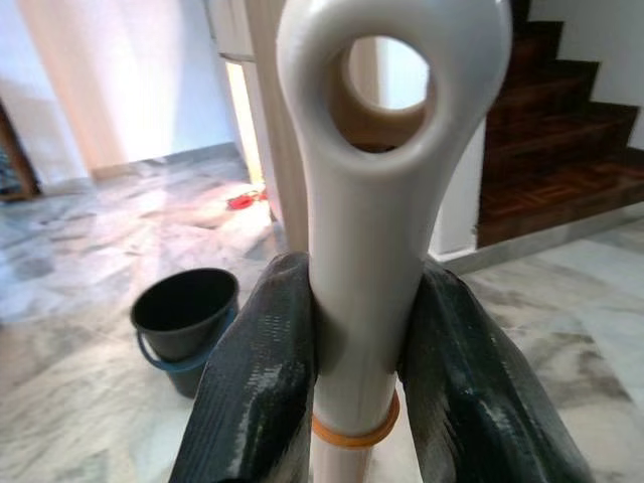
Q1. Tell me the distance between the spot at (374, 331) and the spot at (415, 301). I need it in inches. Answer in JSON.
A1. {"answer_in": 0.4}

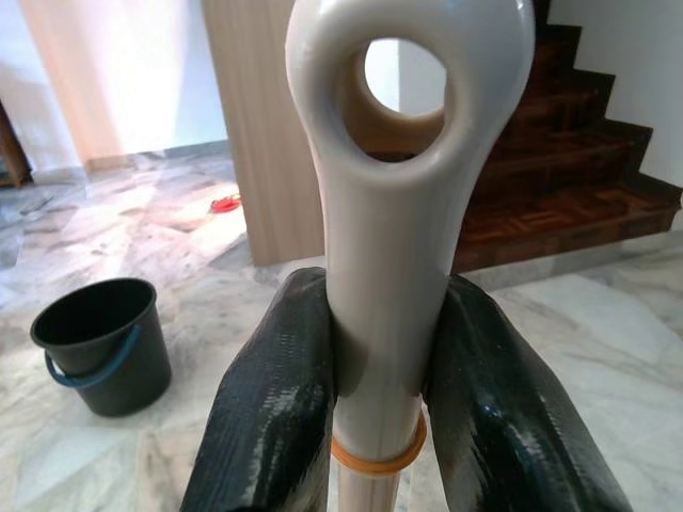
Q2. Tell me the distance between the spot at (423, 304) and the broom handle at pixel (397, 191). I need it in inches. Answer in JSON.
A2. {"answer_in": 0.8}

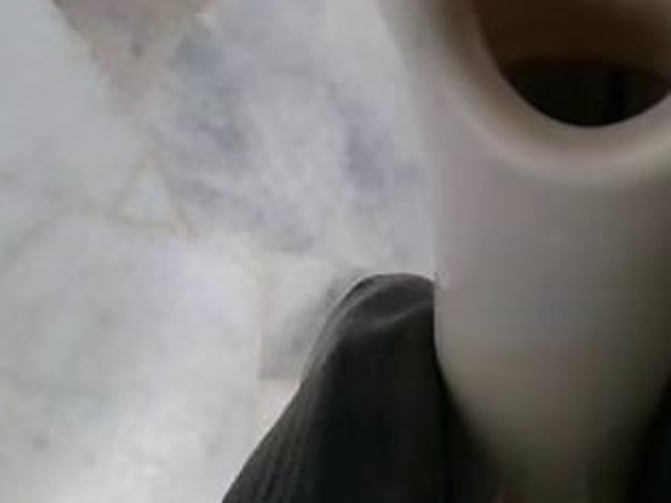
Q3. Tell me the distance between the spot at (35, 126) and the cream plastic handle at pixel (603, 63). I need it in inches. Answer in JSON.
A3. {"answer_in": 29.8}

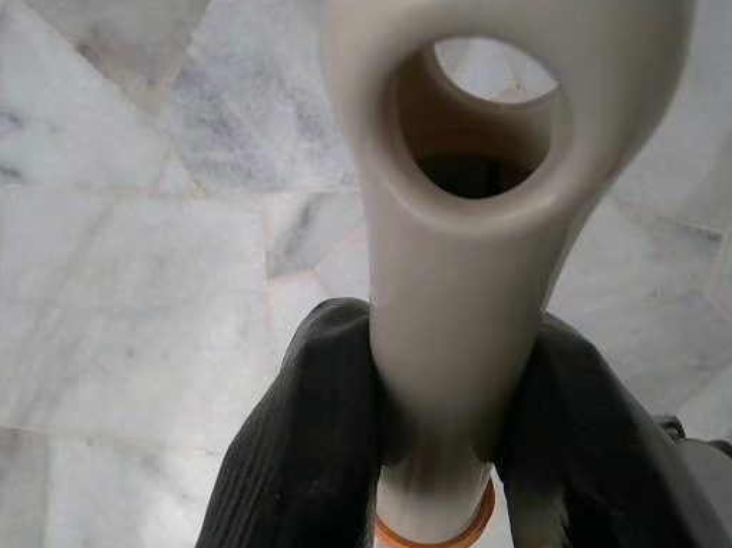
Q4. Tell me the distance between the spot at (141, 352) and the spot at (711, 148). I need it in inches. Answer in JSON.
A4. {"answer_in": 27.7}

